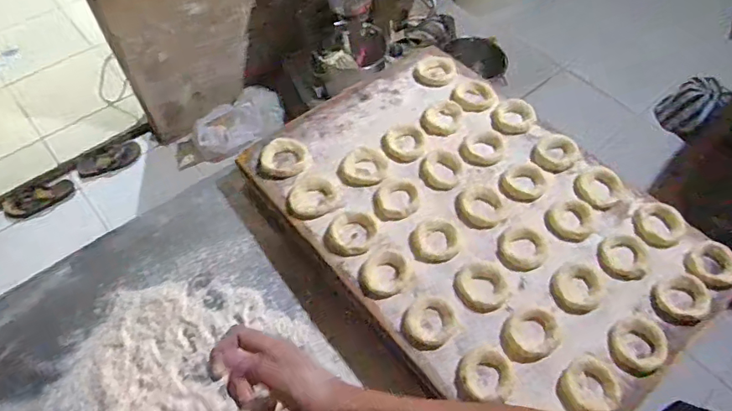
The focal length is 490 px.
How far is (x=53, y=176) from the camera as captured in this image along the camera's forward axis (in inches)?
74.00

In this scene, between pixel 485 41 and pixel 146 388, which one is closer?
pixel 146 388

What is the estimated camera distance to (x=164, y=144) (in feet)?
6.665

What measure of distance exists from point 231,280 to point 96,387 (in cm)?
21.0

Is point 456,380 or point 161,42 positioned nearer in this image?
point 456,380

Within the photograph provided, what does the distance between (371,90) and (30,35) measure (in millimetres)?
2126

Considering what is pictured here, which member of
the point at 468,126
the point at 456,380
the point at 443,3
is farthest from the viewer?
the point at 443,3

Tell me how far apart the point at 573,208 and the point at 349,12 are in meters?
1.224

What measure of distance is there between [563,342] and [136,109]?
195.0 cm

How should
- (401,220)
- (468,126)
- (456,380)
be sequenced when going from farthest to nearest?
1. (468,126)
2. (401,220)
3. (456,380)

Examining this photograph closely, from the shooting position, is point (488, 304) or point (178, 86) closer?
point (488, 304)

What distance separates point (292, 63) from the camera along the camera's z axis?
2010 mm

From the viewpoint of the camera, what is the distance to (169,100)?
6.555 ft

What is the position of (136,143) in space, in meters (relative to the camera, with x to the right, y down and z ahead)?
(-0.951, -0.258, 2.015)

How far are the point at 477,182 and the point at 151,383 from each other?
516 millimetres

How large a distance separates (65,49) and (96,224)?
922mm

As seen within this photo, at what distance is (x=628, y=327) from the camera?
583 mm

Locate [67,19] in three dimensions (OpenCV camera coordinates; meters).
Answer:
(-1.367, -0.849, 2.250)

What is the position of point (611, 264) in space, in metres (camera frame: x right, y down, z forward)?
(0.324, 0.078, 0.639)

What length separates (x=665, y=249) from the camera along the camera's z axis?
2.146 feet

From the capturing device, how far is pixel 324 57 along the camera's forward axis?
187.2 centimetres

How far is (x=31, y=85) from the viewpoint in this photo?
2.045m

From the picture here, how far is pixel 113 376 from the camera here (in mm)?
603
